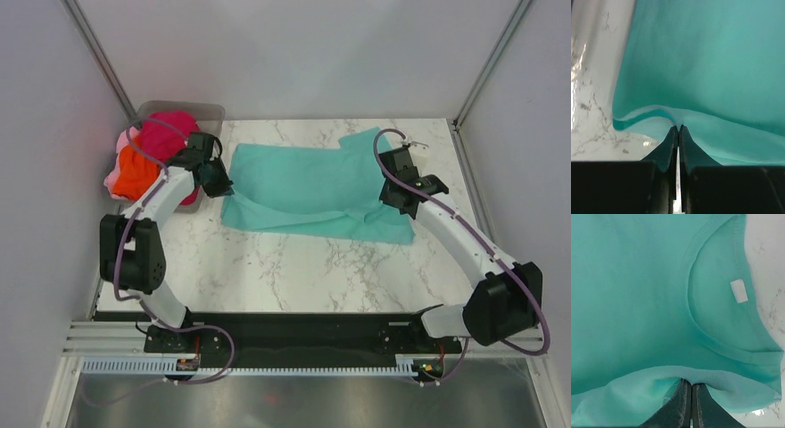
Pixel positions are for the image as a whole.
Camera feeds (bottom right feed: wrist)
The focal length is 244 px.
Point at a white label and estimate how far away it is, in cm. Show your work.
Position in the image: (738, 291)
Edge pixels: (736, 280), (742, 302)
Size in pixels = sqrt((742 - 736)^2 + (302 - 280)^2) = 23 px
Real size: about 2.7 cm
Distance = focal length * real size / size in pixels = 244 * 2.7 / 23 = 28.6 cm
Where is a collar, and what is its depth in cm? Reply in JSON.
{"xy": [746, 346], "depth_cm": 29.9}
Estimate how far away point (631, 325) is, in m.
0.30
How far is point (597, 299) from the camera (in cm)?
29.7
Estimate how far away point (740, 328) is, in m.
0.30
